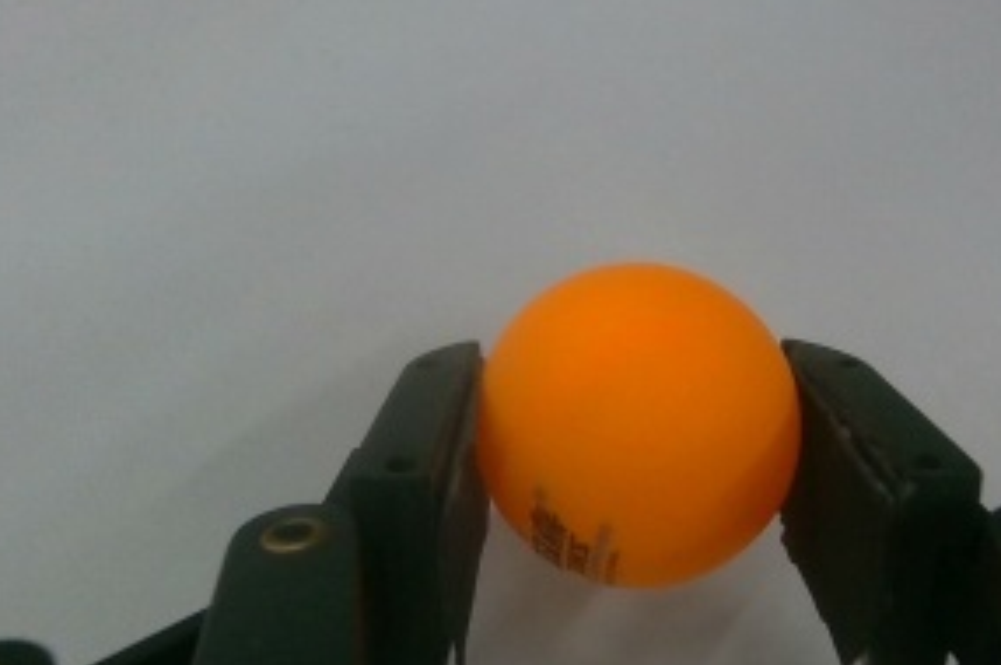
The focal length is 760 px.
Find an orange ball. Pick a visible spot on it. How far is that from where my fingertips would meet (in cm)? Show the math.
Where the fingertips would meet: pixel (621, 407), depth ≈ 11.4 cm
Orange ball: pixel (635, 446), depth ≈ 7.0 cm
Ahead = object depth - fingertip depth = 7.0 - 11.4 = -4.4 cm
Right of the fingertips ≈ -0.2 cm
Down from the fingertips ≈ 0.1 cm
Distance = √(ahead² + right² + down²) = √((-4.4)² + (-0.2)² + 0.1²) = 4.4 cm
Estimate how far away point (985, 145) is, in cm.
19.2
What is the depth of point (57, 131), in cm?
15.6
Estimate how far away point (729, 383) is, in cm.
7.4
